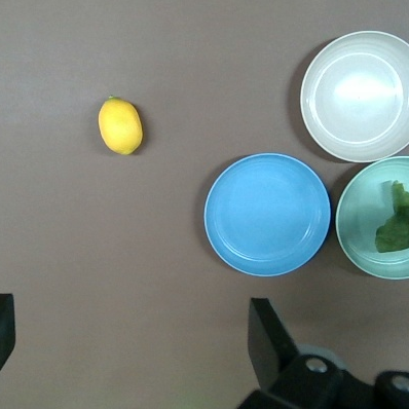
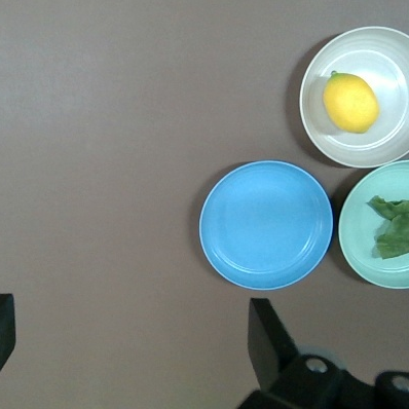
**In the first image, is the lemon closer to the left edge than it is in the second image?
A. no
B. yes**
B

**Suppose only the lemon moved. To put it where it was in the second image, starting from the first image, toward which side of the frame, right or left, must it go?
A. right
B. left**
A

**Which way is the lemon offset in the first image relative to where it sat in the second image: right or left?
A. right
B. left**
B

